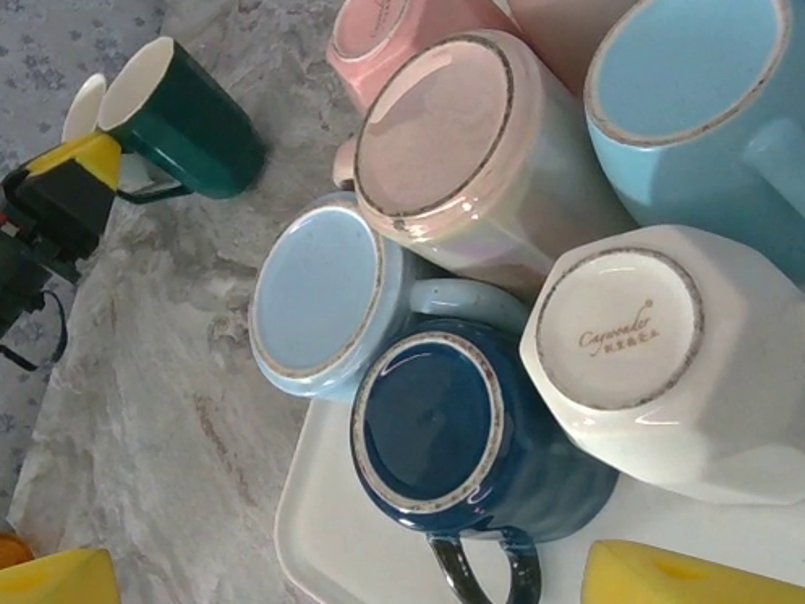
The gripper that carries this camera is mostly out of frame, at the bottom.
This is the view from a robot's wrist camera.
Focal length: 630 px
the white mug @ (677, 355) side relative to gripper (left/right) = right
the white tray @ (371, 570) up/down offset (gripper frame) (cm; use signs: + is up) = -19
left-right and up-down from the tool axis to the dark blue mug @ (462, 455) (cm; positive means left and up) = -4, -7
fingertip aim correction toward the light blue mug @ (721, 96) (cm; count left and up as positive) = -11, 6
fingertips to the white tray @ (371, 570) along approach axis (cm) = 19
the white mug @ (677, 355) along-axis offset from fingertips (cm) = 7
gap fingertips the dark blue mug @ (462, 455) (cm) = 14
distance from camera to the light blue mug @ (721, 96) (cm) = 18
